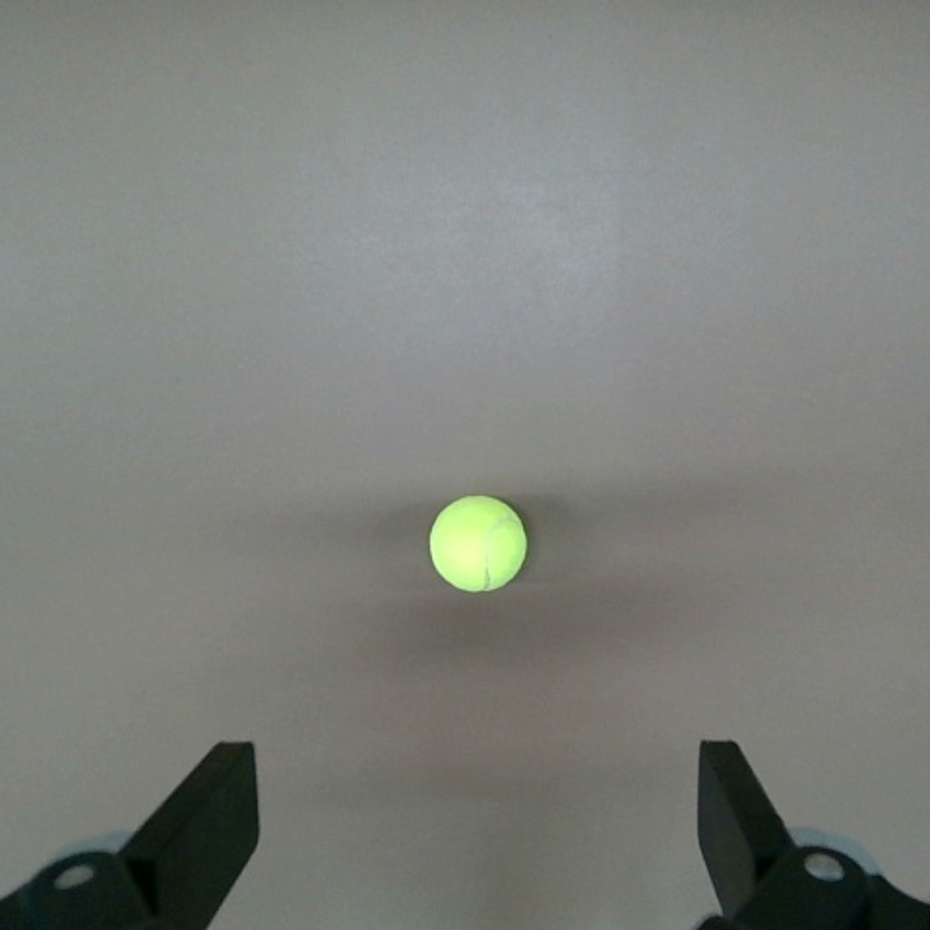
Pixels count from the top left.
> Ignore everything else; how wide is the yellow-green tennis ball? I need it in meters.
The yellow-green tennis ball is approximately 0.061 meters in width.
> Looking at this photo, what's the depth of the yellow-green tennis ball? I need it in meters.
The camera depth at the yellow-green tennis ball is 0.471 meters.
